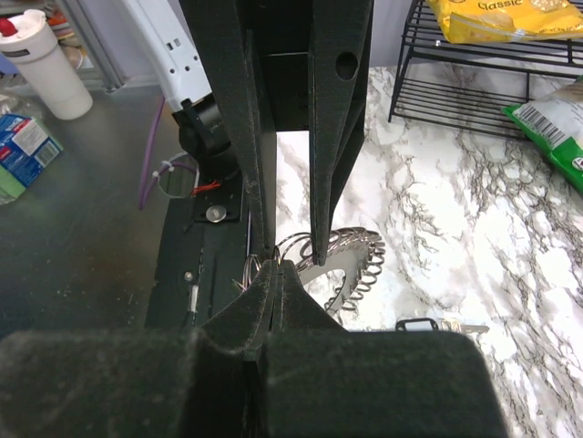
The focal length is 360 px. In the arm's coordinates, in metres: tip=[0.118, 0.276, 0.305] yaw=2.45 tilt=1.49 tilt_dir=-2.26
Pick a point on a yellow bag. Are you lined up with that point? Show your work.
Yellow bag: at (466, 20)
Spot straight below the gripper: (302, 395)
Offset right in the image ~ 0.212 m
Offset up in the image ~ 0.369 m
Image right, in the arm's axes = (cos(yaw), sin(yaw)) = (cos(2.45), sin(2.45)) = (-0.770, 0.638)
Image up, in the arm's axes = (-sin(yaw), cos(yaw)) = (-0.638, -0.770)
Move = offset right * image right + offset up * image up = 0.212 * (-0.770, 0.638) + 0.369 * (-0.638, -0.770) = (-0.399, -0.149) m
Target = tip + move = (0.118, 0.276) + (-0.399, -0.149) = (-0.281, 0.127) m
Length of the move = sqrt((-0.399)**2 + (-0.149)**2) = 0.426 m
Lined up (within 0.02 m)? 0.426 >= 0.02, so no
